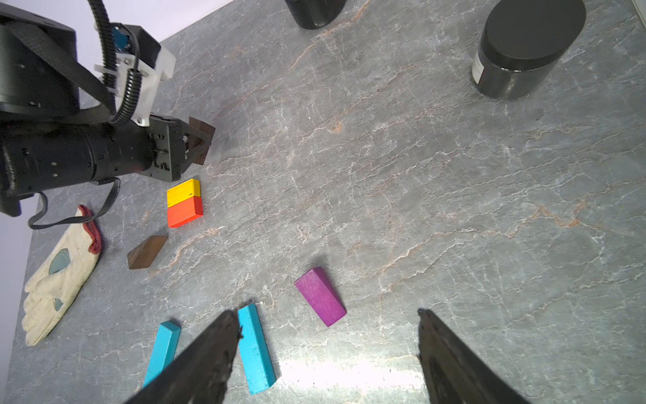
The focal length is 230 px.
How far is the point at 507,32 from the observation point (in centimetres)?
20.4

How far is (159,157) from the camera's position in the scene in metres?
0.256

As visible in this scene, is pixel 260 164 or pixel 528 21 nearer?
pixel 528 21

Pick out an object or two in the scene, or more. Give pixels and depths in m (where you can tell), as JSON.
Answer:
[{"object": "brown wedge", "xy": [208, 128]}, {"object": "yellow block", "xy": [182, 191], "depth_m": 0.372}, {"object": "black round jar", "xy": [524, 48], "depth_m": 0.197}, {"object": "red block", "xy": [185, 212], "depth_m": 0.360}]

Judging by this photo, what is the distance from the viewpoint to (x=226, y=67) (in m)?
0.412

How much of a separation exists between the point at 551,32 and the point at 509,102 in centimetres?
6.3

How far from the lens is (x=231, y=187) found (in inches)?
14.03

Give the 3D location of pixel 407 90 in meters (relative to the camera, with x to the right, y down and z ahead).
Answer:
(0.107, -0.126, 0.286)

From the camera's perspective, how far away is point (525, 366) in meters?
0.204

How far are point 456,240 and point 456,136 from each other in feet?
0.358

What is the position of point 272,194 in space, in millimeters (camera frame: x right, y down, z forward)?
(-74, -4, 328)

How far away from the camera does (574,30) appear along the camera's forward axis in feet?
0.615

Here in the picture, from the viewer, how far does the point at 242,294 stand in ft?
1.037

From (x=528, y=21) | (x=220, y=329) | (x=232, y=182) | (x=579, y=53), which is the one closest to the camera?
(x=220, y=329)

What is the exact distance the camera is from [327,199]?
297mm

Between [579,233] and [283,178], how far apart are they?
1.051 ft

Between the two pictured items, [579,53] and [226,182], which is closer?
[579,53]

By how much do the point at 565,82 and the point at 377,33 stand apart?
21.8 centimetres
